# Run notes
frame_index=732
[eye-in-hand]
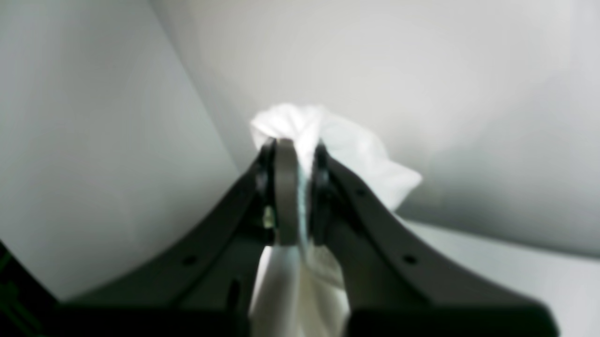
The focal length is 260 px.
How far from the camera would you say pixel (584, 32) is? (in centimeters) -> roughly 35.6 centimeters
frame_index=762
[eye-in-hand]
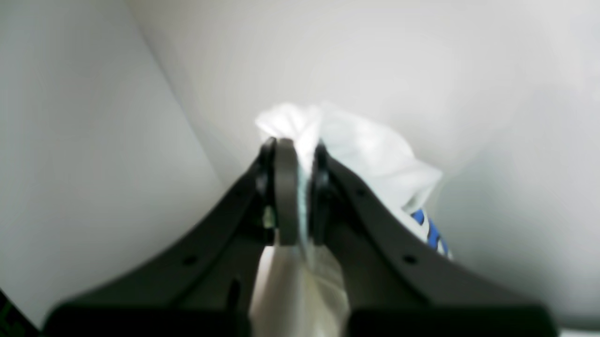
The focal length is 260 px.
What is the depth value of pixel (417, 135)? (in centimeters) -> roughly 48.6 centimeters
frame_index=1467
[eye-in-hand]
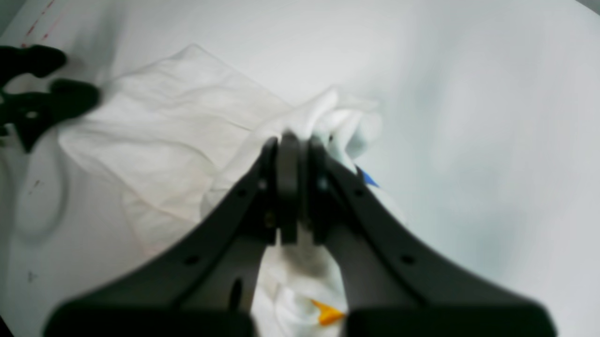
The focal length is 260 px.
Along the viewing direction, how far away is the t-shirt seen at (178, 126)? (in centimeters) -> roughly 34.2 centimeters
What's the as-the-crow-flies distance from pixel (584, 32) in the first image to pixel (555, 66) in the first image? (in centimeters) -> roughly 5.0 centimeters
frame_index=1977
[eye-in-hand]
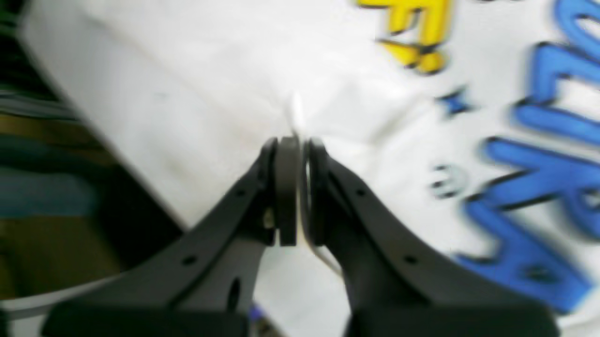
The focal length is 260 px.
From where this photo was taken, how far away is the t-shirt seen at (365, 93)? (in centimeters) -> roughly 19.7 centimeters
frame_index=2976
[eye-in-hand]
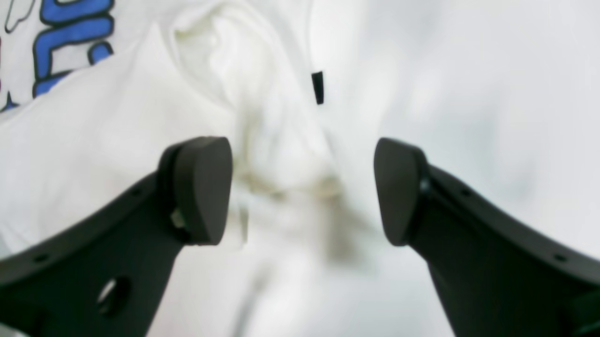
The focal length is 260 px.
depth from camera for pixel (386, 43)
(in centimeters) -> roughly 17.6 centimeters
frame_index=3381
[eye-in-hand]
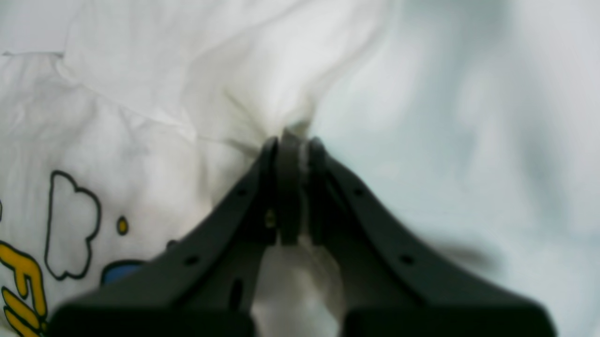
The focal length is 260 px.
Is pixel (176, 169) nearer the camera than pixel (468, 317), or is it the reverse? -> pixel (468, 317)
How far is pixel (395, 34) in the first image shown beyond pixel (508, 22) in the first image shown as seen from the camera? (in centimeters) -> roughly 7.9 centimeters
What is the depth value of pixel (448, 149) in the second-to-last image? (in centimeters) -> roughly 16.7 centimeters
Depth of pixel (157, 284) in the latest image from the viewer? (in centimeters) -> roughly 5.2 centimeters
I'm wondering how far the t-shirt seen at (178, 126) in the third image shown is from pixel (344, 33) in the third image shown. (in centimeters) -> roughly 25.6 centimeters
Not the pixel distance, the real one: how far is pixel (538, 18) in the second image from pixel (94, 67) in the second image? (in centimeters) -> roughly 83.9 centimeters
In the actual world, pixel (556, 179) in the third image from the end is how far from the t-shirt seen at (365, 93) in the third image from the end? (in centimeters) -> roughly 12.8 centimeters
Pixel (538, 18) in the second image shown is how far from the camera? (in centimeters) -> roughly 35.4 centimeters
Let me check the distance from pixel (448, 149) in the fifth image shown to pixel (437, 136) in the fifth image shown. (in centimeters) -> roughly 1.1 centimeters
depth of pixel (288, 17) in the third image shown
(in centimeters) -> roughly 36.9 centimeters
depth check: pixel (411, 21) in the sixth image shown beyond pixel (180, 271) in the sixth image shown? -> yes
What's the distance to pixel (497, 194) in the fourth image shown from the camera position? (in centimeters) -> roughly 15.9 centimeters
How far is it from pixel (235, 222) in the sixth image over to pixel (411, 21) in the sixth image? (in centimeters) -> roughly 11.8 centimeters
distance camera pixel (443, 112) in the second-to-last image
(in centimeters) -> roughly 16.9 centimeters
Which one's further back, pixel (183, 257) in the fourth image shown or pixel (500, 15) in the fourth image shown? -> pixel (500, 15) in the fourth image shown
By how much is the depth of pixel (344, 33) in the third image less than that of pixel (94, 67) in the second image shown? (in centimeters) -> 23.8 centimeters
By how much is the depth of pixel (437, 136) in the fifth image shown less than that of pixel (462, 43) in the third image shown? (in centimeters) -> 14.5 centimeters
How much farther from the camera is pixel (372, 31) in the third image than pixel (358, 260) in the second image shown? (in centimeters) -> 26.5 centimeters
